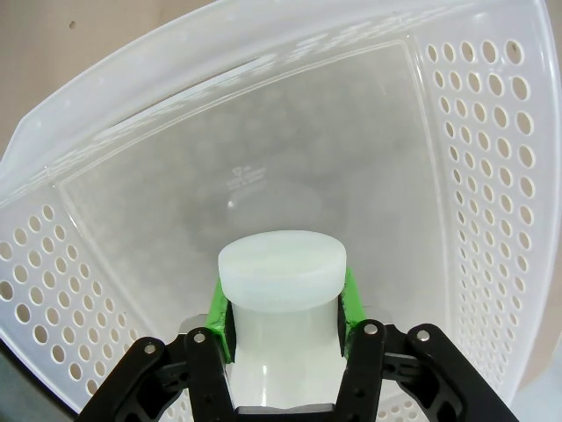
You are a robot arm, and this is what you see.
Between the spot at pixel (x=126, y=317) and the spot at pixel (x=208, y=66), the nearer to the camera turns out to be the spot at pixel (x=208, y=66).
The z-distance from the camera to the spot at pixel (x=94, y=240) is 14.8 centimetres.
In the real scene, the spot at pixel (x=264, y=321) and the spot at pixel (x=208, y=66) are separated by 9.3 centimetres, point to point.
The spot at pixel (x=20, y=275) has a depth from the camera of 10.0 centimetres.
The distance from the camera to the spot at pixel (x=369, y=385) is 7.7 centimetres.
